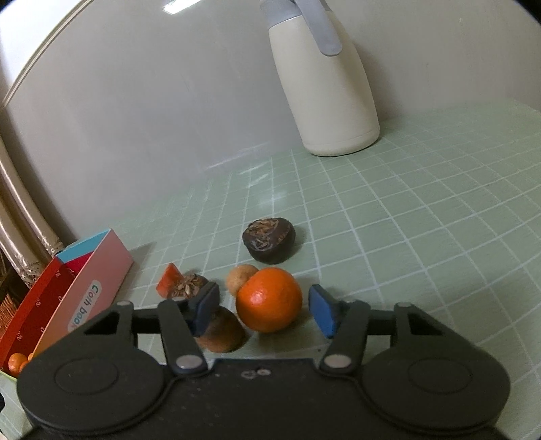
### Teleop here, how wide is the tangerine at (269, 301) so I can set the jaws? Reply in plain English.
For the tangerine at (269, 301), the width is 4.1 cm.

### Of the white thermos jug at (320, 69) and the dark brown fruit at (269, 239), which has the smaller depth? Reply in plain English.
Measured from the camera, the closer of the white thermos jug at (320, 69) and the dark brown fruit at (269, 239) is the dark brown fruit.

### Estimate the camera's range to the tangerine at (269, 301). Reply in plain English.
Relative to the camera, the tangerine at (269, 301) sits at a depth of 14.0 cm.

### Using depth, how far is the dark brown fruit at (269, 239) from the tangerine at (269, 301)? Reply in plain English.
A string stretched from the dark brown fruit at (269, 239) to the tangerine at (269, 301) would measure 7.7 cm.

